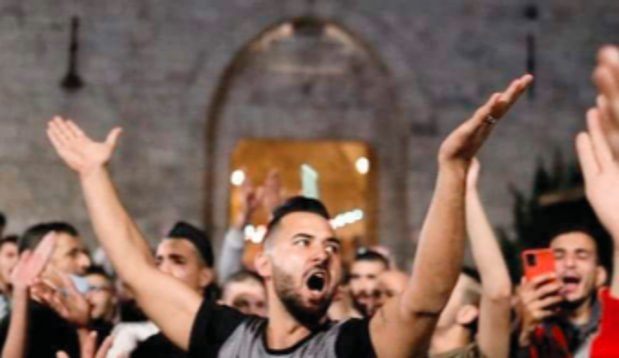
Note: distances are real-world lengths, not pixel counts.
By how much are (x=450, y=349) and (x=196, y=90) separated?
9.05 m

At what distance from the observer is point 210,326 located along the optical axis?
8.50 feet

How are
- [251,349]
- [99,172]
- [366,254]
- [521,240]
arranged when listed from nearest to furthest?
[251,349]
[99,172]
[366,254]
[521,240]

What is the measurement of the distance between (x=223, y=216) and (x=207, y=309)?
9685 millimetres

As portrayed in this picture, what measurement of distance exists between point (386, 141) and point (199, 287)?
8936mm

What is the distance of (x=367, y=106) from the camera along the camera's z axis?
12.7 meters

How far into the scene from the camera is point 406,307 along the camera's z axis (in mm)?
2076

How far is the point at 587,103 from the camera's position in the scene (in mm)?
12363

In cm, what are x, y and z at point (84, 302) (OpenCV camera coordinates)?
(-103, 56, 362)

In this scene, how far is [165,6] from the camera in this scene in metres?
12.2

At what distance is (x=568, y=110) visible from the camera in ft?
40.7

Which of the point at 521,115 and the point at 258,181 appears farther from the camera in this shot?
the point at 258,181

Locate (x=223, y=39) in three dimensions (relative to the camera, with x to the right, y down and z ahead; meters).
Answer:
(-1.32, -2.15, 12.15)

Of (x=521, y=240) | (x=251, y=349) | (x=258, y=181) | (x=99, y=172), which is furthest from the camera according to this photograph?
(x=258, y=181)

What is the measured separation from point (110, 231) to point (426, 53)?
1011 centimetres

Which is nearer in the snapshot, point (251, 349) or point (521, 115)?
point (251, 349)

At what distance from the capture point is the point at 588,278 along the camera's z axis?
11.9 feet

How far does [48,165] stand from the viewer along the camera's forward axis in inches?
461

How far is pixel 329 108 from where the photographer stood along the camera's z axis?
12.6 m

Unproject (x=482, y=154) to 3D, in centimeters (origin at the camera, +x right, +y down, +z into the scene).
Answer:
(269, -38, 1206)

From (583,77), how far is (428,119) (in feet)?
8.78

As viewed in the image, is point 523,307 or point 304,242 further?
point 523,307

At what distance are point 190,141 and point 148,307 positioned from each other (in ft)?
31.0
